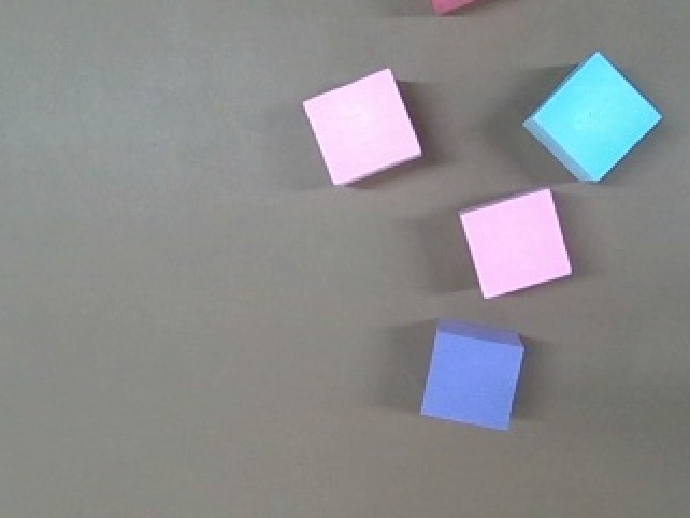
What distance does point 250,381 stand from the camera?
650 millimetres

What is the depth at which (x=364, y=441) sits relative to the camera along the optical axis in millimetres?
645

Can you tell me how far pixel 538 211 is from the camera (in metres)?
0.556

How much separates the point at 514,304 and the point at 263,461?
23.2 centimetres

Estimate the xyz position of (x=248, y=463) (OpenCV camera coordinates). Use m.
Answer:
(-0.076, 0.162, 0.657)

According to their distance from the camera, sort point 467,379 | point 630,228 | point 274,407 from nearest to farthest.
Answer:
1. point 467,379
2. point 630,228
3. point 274,407

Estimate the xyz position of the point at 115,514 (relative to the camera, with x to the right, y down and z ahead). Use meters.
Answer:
(-0.186, 0.208, 0.673)

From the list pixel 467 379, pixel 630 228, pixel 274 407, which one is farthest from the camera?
pixel 274 407

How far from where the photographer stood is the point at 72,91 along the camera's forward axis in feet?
2.113

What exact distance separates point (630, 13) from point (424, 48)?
149 mm

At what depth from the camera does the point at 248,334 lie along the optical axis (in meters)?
0.647

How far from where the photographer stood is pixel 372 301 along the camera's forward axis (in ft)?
2.080

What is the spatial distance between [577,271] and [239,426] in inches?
11.26

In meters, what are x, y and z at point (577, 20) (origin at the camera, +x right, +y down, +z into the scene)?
(0.167, -0.171, 0.599)

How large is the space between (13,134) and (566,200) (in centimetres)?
42.3

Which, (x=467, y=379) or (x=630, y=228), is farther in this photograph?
(x=630, y=228)

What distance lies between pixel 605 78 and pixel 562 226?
0.118 metres

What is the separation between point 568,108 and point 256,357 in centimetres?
29.6

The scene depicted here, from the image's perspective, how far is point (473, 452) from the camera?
63.6 centimetres

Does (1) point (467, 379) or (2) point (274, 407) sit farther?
(2) point (274, 407)

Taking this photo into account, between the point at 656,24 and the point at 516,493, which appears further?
the point at 516,493

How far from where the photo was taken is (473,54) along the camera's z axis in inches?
23.99

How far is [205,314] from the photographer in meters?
0.649
